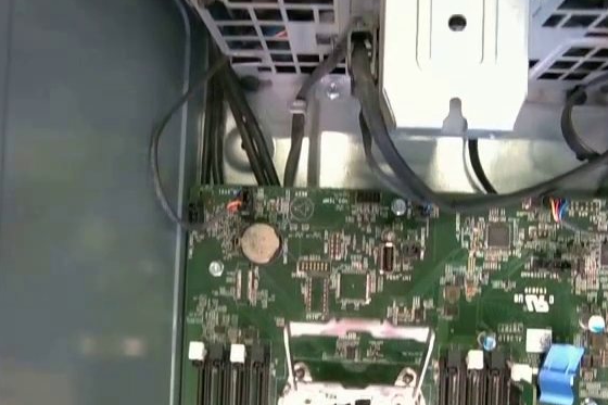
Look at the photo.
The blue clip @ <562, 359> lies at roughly 21.3 centimetres from the camera.
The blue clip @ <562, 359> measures 1.7 centimetres across.
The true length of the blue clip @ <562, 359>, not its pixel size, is 3.1 centimetres.
